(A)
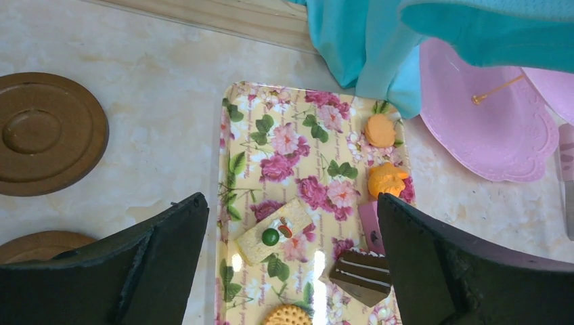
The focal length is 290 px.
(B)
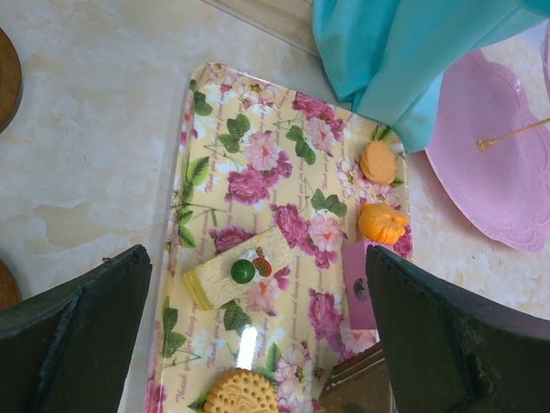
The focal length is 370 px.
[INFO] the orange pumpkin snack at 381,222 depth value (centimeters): 29.6
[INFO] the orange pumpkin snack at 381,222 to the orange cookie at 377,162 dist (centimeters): 6.6
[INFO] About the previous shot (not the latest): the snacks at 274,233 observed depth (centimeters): 23.5
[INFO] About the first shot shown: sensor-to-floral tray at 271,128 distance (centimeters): 31.3
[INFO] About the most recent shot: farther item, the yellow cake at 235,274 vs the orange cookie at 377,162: orange cookie
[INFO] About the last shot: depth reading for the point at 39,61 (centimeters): 23.5
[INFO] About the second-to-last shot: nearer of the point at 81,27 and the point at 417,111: point at 81,27
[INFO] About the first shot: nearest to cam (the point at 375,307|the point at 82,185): point at 82,185
